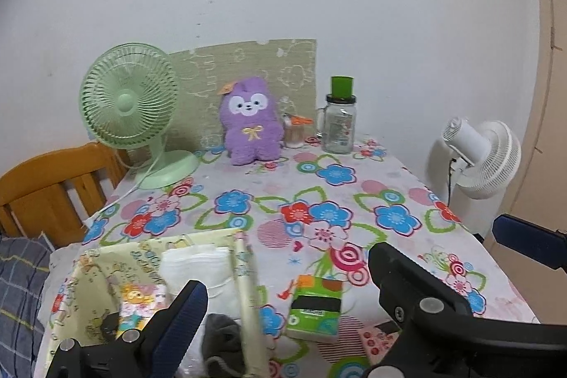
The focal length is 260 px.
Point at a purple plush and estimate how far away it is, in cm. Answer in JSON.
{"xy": [251, 121], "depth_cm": 54.3}
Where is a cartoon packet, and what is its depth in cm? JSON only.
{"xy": [139, 307], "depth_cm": 19.9}
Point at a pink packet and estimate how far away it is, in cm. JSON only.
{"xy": [377, 340], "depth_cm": 23.5}
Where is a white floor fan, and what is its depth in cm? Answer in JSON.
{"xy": [482, 158], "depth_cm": 65.0}
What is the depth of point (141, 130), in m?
0.40
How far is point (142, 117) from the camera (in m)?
0.39
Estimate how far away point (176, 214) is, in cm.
43.1
